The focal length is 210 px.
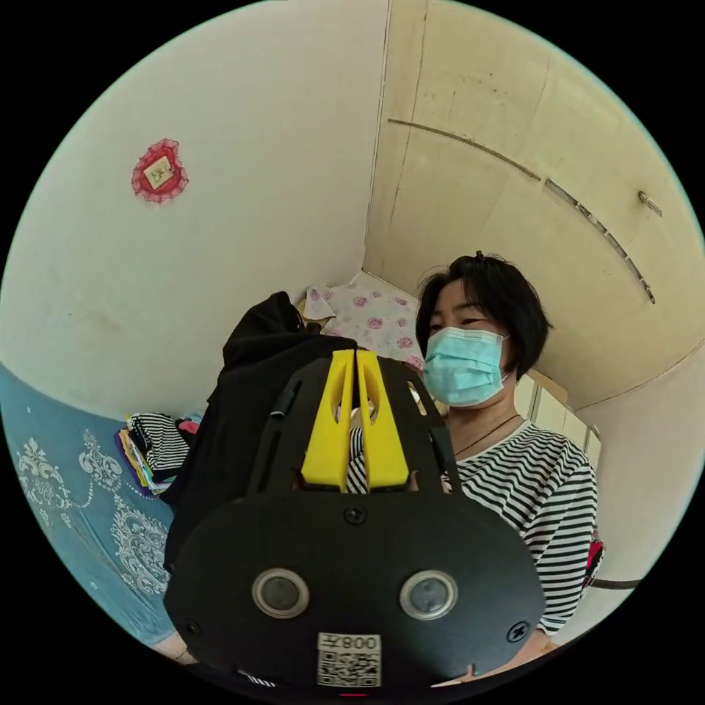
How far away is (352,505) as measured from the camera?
0.162ft
